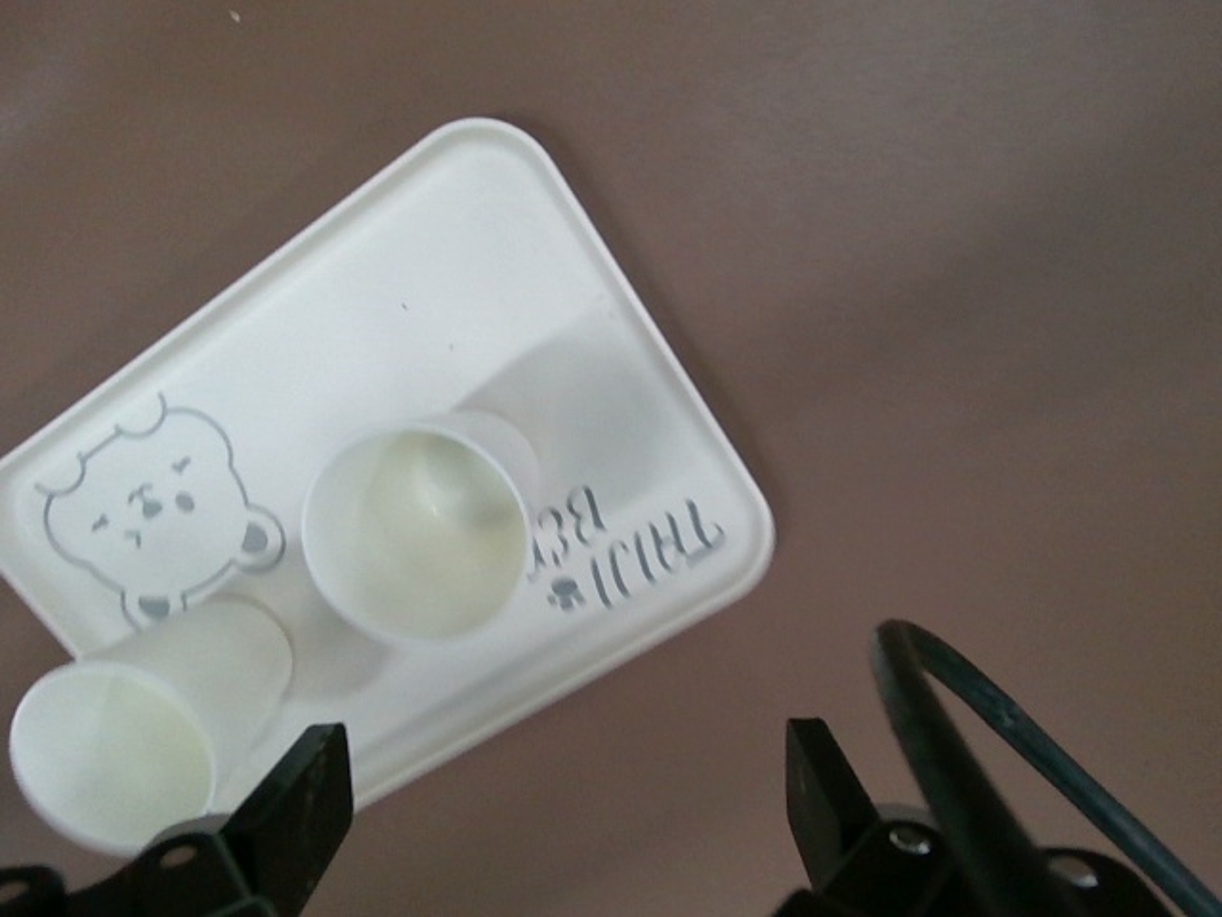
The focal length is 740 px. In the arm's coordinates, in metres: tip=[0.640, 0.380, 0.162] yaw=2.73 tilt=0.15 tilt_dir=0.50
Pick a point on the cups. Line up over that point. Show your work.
Cups: at (417, 528)
Going straight down, the gripper lands at: (620, 515)
Gap right in the picture ≈ -0.086 m
Gap up in the picture ≈ -0.004 m
Picture right, in the arm's axes = (cos(yaw), sin(yaw)) = (cos(2.73), sin(2.73)) = (-0.916, 0.400)
Picture up, in the arm's axes = (-sin(yaw), cos(yaw)) = (-0.400, -0.916)
Move = gap right × picture right + gap up × picture up = -0.086 × (-0.916, 0.400) + (-0.004) × (-0.400, -0.916) = (0.080, -0.031) m
New position = tip + move = (0.640, 0.380) + (0.080, -0.031) = (0.720, 0.349) m
Length of the move = √(0.080² + (-0.031)²) = 0.086 m
Already lined up (within 0.02 m)? 0.086 ≥ 0.02, so no
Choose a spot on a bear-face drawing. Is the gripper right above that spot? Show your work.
Bear-face drawing: at (144, 507)
Going straight down, the gripper lands at: (620, 515)
Gap right in the picture ≈ -0.216 m
Gap up in the picture ≈ 0.001 m
Picture right, in the arm's axes = (cos(yaw), sin(yaw)) = (cos(2.73), sin(2.73)) = (-0.916, 0.400)
Picture up, in the arm's axes = (-sin(yaw), cos(yaw)) = (-0.400, -0.916)
Move = gap right × picture right + gap up × picture up = -0.216 × (-0.916, 0.400) + 0.001 × (-0.400, -0.916) = (0.197, -0.087) m
New position = tip + move = (0.640, 0.380) + (0.197, -0.087) = (0.837, 0.293) m
Length of the move = √(0.197² + (-0.087)²) = 0.215 m
Lined up (within 0.02 m)? 0.215 ≥ 0.02, so no
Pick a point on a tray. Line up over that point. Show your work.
Tray: at (442, 213)
Going straight down, the gripper lands at: (620, 515)
Gap right in the picture ≈ -0.070 m
Gap up in the picture ≈ 0.125 m
Picture right, in the arm's axes = (cos(yaw), sin(yaw)) = (cos(2.73), sin(2.73)) = (-0.916, 0.400)
Picture up, in the arm's axes = (-sin(yaw), cos(yaw)) = (-0.400, -0.916)
Move = gap right × picture right + gap up × picture up = -0.070 × (-0.916, 0.400) + 0.125 × (-0.400, -0.916) = (0.014, -0.143) m
New position = tip + move = (0.640, 0.380) + (0.014, -0.143) = (0.654, 0.237) m
Length of the move = √(0.014² + (-0.143)²) = 0.144 m
Already lined up (within 0.02 m)? 0.144 ≥ 0.02, so no
